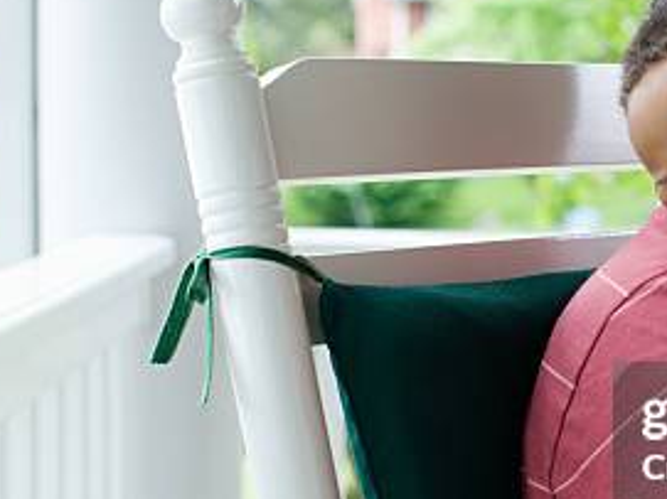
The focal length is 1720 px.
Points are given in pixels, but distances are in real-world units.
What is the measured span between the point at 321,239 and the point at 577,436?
4.26 ft

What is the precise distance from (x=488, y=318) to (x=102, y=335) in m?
0.56

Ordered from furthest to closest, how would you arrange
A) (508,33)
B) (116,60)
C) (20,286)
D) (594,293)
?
(508,33)
(116,60)
(20,286)
(594,293)

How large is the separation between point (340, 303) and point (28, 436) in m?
0.49

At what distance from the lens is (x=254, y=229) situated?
1.12 meters

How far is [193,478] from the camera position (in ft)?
6.75

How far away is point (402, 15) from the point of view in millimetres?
9015

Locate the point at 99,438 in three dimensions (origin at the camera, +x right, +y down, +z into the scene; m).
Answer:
(-0.24, 0.20, 1.84)

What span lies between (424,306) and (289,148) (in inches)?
6.1

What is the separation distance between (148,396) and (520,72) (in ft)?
2.47

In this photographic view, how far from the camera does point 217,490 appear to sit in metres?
2.10

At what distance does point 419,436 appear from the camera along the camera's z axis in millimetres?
1097

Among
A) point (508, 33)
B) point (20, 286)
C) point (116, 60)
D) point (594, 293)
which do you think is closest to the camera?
point (594, 293)

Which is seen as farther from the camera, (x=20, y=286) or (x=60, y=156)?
(x=60, y=156)

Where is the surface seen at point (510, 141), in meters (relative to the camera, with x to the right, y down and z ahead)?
(0.14, -0.09, 1.40)

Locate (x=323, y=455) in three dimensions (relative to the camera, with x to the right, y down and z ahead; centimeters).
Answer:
(-1, 13, 111)

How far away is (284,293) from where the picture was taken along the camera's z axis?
3.64 ft

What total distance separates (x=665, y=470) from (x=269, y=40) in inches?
309

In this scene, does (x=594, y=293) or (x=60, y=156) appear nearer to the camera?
(x=594, y=293)

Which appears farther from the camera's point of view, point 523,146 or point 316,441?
point 523,146

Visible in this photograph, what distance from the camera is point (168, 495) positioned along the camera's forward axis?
204 centimetres

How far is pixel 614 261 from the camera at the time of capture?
1.06m

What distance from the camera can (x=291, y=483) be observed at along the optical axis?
1097 mm
